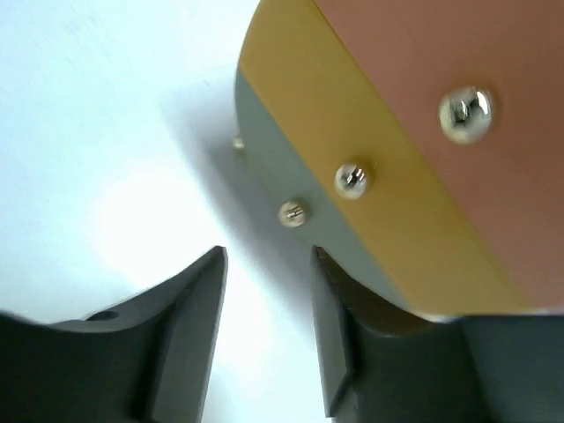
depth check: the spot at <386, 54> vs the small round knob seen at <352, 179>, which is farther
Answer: That would be the small round knob seen at <352, 179>.
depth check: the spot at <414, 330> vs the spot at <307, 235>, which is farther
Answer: That would be the spot at <307, 235>.
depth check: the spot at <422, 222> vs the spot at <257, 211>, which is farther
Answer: That would be the spot at <257, 211>.
